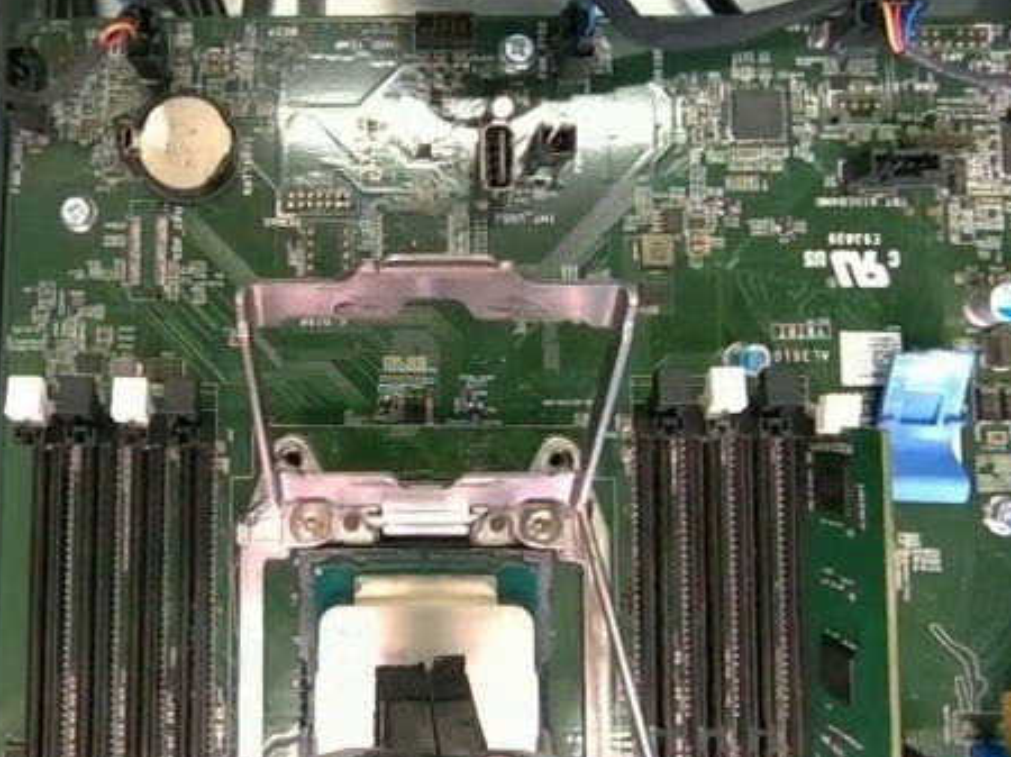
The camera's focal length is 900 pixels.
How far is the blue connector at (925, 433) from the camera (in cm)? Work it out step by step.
Real size: about 3.0 cm
Opposite edges: (924, 501), (927, 351)
Size in pixels = sqrt((927 - 924)^2 + (501 - 351)^2) = 150 px
Distance = focal length * real size / size in pixels = 900 * 3.0 / 150 = 18.0 cm
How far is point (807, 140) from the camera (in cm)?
19.1
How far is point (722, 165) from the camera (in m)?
0.191
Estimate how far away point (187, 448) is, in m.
0.183
